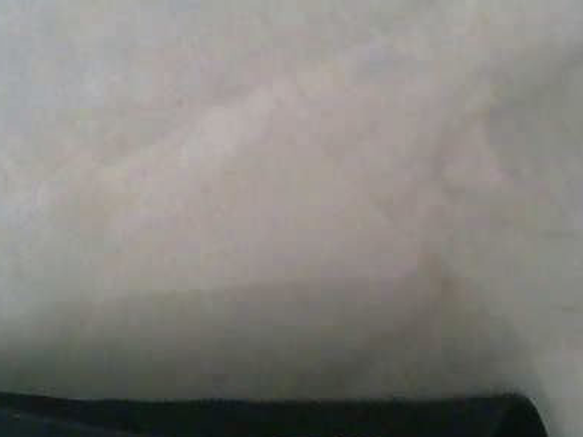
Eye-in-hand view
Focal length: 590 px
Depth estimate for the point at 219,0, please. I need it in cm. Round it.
about 15 centimeters

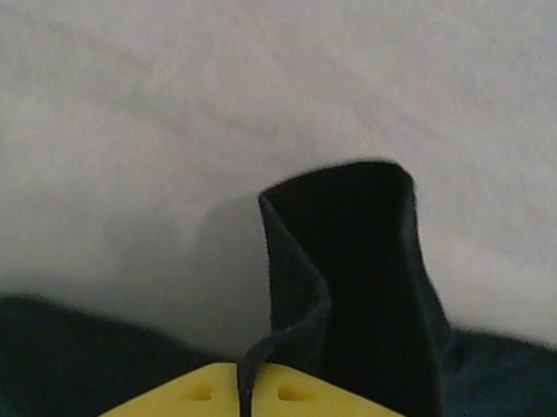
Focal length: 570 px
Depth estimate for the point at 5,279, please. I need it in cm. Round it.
about 23 centimeters

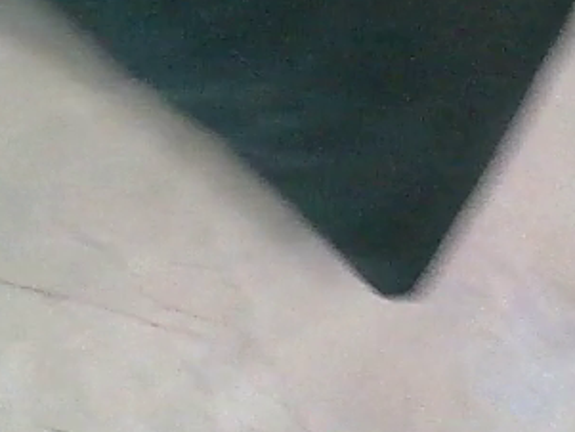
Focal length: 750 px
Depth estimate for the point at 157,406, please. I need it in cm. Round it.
about 21 centimeters

